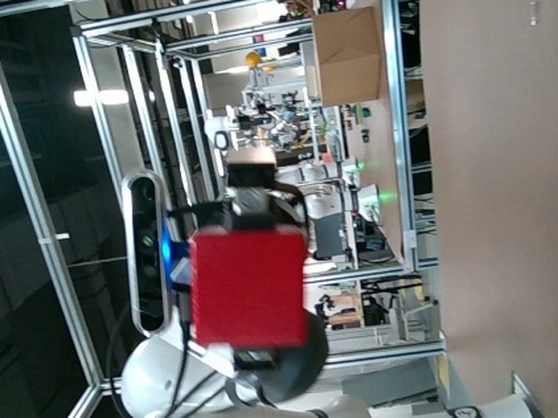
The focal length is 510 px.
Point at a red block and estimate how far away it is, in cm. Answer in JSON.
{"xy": [247, 273], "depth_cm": 28.8}
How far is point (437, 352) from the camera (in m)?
1.64
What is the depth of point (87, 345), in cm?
164.9
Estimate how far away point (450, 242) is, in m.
1.39
